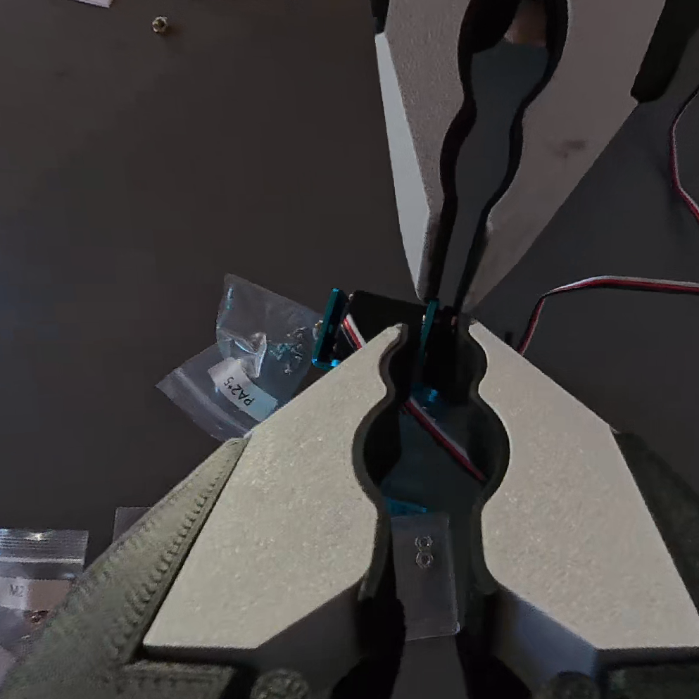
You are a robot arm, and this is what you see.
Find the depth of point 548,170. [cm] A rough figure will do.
approx. 13 centimeters
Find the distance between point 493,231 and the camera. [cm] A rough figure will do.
approx. 14 centimeters
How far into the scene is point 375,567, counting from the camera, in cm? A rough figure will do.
approx. 7 centimeters
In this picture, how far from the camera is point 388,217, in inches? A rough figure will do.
approx. 9 inches
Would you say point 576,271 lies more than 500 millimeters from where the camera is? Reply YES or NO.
NO
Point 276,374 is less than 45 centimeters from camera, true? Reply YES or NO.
YES
